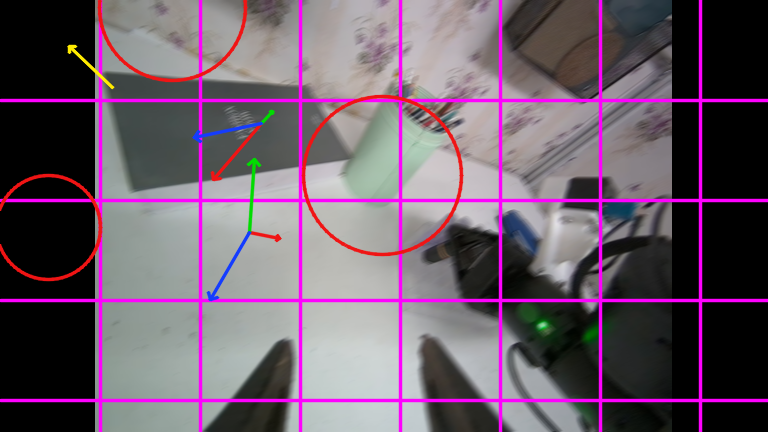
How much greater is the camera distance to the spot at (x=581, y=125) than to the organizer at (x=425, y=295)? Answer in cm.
40.9
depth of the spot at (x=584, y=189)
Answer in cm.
22.3
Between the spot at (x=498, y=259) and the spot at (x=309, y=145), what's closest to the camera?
spot at (x=498, y=259)
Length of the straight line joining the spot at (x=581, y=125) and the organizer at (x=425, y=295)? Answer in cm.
75.5
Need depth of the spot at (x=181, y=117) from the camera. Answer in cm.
26.8
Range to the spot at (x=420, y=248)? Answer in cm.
36.6
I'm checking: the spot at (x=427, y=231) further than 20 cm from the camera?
Yes
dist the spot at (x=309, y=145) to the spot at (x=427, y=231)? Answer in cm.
21.1
